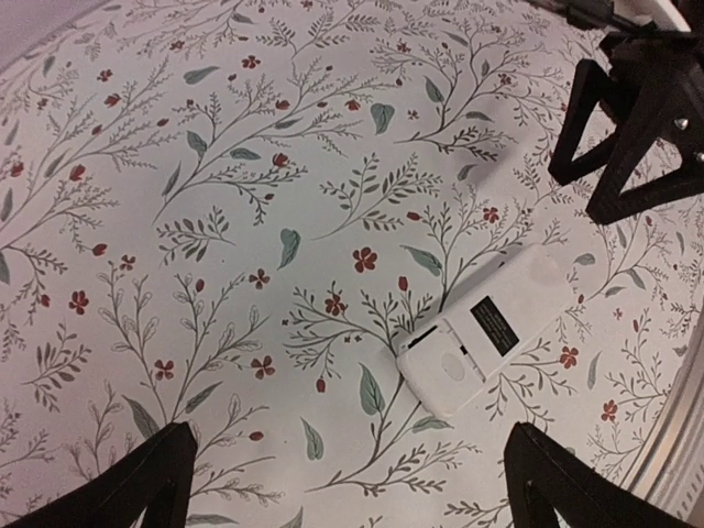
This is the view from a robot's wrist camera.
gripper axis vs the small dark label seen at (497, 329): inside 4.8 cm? no
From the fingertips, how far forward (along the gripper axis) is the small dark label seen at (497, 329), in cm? 11.9
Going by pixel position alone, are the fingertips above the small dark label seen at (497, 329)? no
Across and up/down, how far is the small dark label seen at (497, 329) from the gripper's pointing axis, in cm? 9.2 right, then 4.6 down
